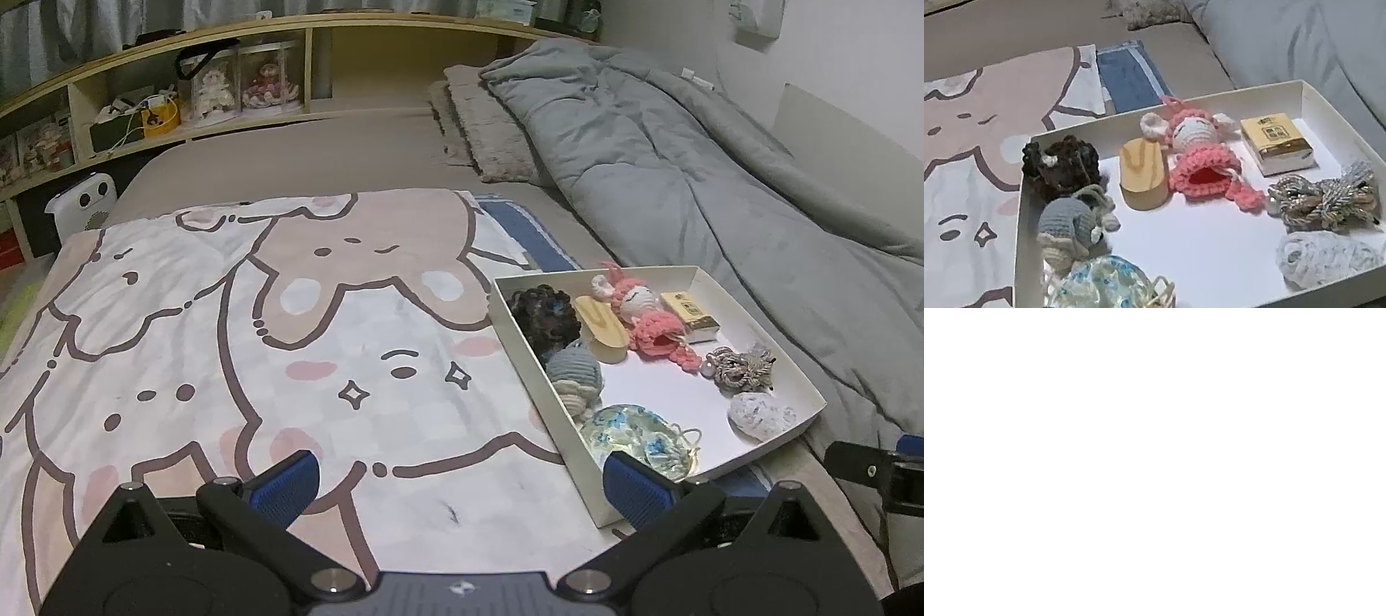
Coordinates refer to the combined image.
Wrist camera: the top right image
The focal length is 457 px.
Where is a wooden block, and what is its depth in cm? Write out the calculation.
Position in the image: (1143, 175)
Edges: (1120, 176), (1167, 171)
Apparent size = sqrt((1167 - 1120)**2 + (176 - 171)**2) = 47 px
Real size ~ 4.7 cm
Distance = focal length * real size / apparent size = 457 * 4.7 / 47 = 45.7 cm
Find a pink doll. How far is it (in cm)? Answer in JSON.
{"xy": [1205, 155], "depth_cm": 40.9}
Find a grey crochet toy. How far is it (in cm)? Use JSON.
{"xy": [1074, 230], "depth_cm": 35.9}
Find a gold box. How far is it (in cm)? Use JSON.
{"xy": [1276, 140], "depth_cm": 45.5}
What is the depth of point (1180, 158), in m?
0.432
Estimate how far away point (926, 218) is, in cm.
44.0
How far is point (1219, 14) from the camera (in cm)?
66.7
